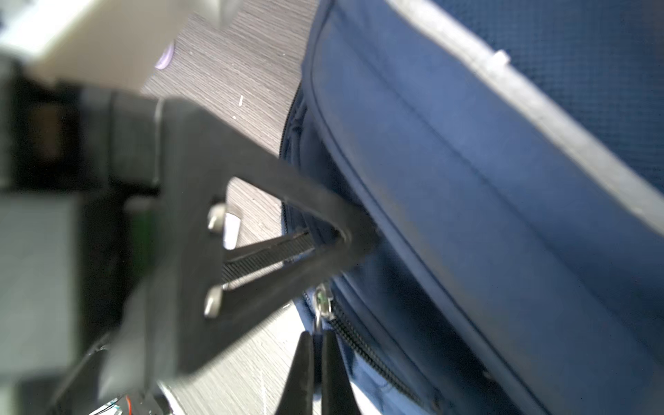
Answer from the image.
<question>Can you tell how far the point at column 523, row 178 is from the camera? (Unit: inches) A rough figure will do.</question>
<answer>2</answer>
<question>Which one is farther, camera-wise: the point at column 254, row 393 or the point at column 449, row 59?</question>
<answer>point at column 254, row 393</answer>
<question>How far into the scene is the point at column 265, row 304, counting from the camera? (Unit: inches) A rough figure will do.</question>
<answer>3</answer>
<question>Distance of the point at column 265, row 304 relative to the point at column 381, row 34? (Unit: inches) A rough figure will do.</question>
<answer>3</answer>
